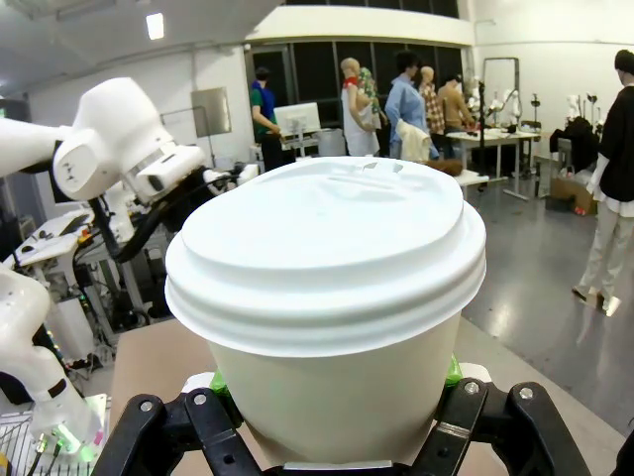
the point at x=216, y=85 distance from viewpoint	5.47 m
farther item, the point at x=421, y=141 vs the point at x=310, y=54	the point at x=310, y=54
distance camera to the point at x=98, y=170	0.40 m
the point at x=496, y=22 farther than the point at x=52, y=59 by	2.51 m
